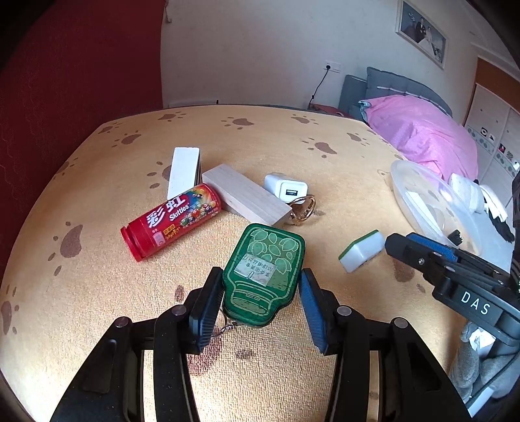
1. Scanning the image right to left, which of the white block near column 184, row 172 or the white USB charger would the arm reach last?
The white block.
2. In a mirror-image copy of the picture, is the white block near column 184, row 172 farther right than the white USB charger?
Yes.
